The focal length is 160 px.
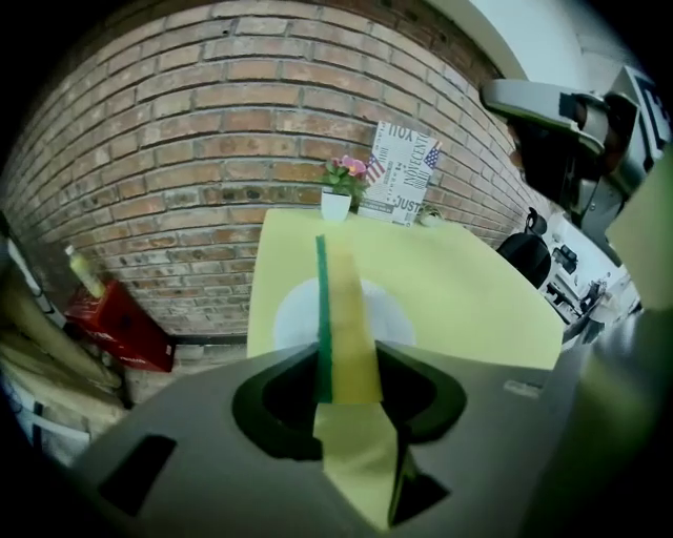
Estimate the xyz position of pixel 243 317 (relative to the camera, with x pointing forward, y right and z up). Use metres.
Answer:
(0.663, -0.452, -0.236)

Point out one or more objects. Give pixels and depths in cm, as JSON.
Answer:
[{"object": "cloth", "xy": [342, 316], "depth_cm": 10.6}, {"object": "plate", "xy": [289, 319], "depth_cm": 15.9}]

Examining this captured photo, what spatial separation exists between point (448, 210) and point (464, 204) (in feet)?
0.347

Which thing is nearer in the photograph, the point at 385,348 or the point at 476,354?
the point at 385,348

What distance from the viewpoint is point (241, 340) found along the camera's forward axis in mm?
775

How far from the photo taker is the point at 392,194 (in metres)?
0.402

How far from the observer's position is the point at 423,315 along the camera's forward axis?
20.6cm

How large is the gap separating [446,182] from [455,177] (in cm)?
5.4

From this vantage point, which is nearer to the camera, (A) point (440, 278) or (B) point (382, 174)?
(A) point (440, 278)

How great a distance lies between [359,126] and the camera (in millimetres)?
316

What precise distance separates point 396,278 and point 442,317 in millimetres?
94

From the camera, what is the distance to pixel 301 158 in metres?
0.336

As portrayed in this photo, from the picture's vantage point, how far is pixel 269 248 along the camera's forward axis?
0.868ft

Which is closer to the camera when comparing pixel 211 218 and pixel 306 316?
pixel 306 316

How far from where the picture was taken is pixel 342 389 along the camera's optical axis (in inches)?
3.18

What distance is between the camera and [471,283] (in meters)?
0.288

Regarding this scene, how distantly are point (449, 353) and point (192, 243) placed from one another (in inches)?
25.53

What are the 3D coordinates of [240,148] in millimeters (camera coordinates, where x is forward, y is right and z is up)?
(277, -227, 273)
